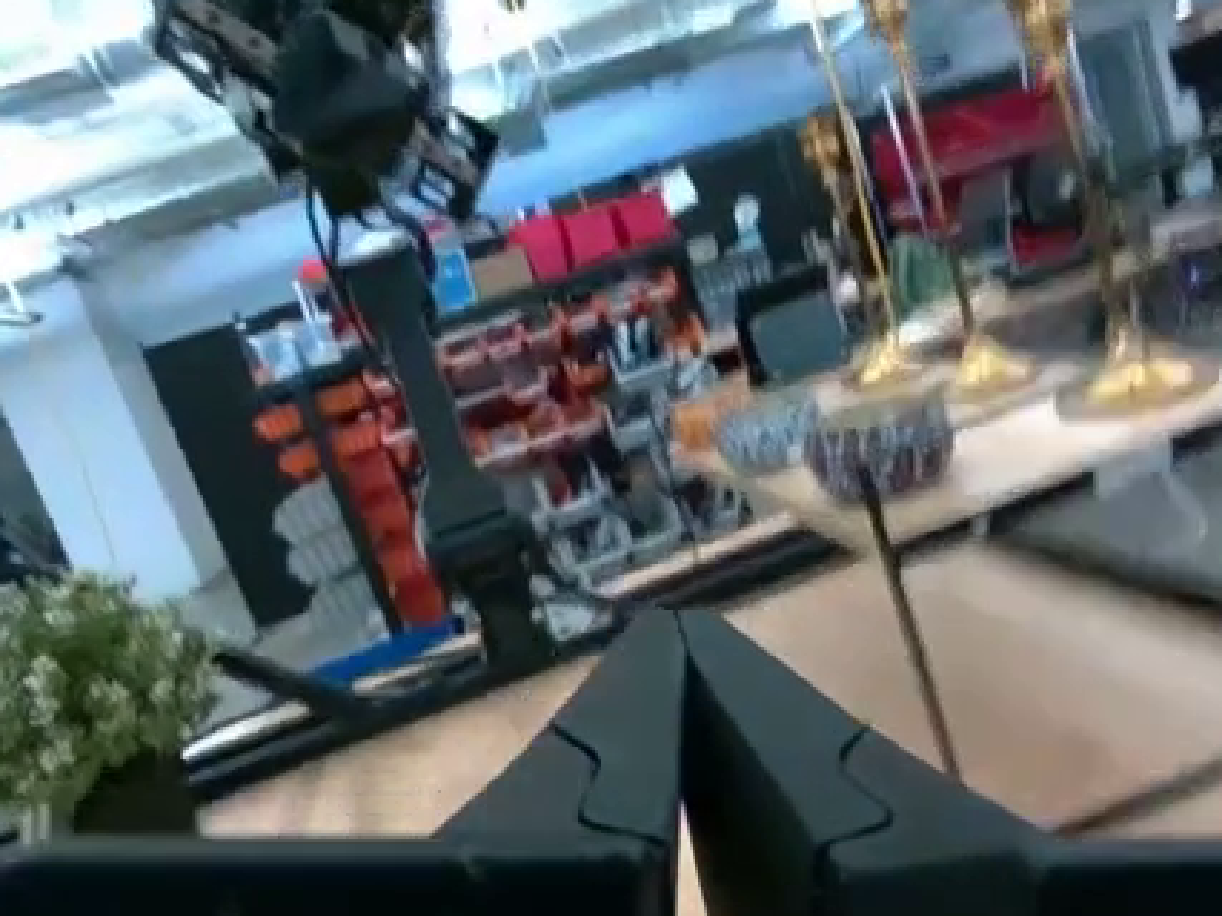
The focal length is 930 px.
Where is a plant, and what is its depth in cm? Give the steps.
Position in the image: (67, 679)
Opposite edges: (61, 577), (79, 800)
Span in the image = √((79 - 61)² + (800 - 577)²) = 224 px
Actual span ≈ 14.5 cm
Depth = focal length · actual span / span in the image = 930 · 14.5 / 224 = 60.2 cm
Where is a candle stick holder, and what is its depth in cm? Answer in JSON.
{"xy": [1146, 379], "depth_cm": 40.8}
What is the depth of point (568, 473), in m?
2.506
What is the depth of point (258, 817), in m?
0.685
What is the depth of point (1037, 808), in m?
0.402
